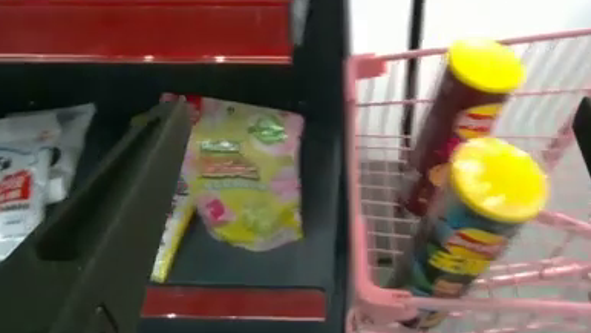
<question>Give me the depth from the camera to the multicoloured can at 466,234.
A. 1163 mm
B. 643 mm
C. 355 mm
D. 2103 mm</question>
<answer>C. 355 mm</answer>
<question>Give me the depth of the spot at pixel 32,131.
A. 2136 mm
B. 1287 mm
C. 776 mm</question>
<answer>C. 776 mm</answer>
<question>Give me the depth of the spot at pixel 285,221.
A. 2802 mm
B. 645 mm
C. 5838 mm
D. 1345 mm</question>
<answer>B. 645 mm</answer>
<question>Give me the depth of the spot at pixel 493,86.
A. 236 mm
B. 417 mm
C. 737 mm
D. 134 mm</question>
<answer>B. 417 mm</answer>
